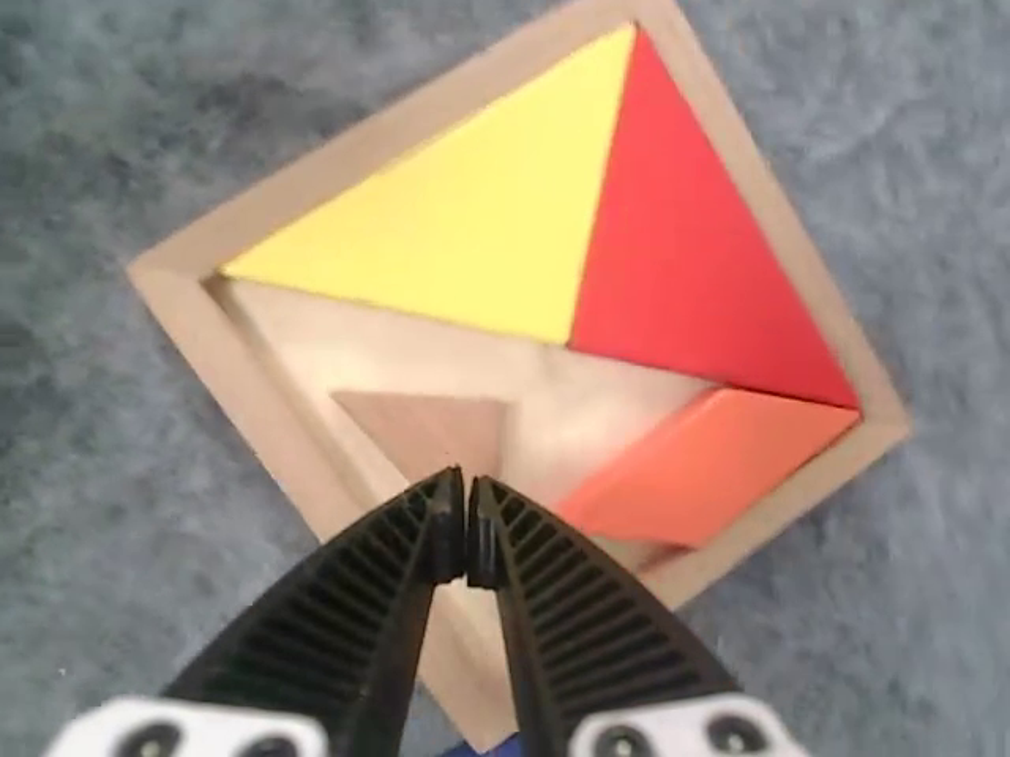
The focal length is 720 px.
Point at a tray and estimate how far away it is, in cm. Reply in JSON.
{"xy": [175, 273], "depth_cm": 13.8}
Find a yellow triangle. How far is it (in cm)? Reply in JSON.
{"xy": [475, 207], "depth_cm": 14.4}
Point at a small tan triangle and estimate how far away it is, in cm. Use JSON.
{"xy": [423, 431], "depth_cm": 14.9}
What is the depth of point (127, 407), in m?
0.142
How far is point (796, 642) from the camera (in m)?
0.169
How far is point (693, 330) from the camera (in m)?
0.152
